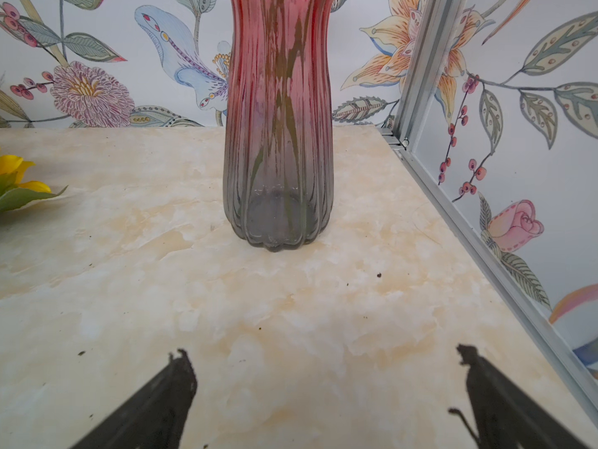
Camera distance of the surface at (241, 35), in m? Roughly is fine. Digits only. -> 0.18
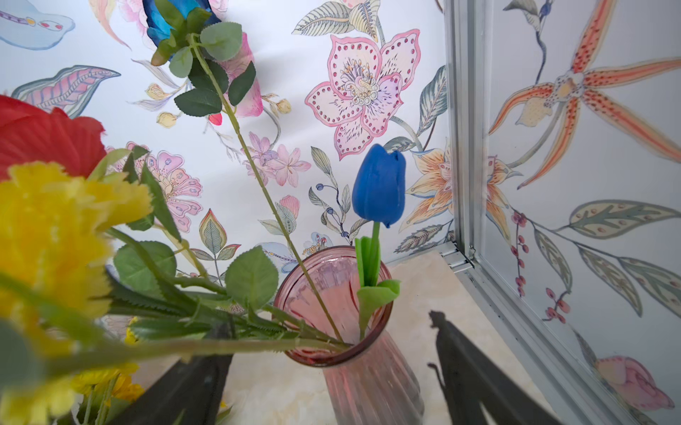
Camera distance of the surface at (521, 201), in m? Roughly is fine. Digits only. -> 0.32
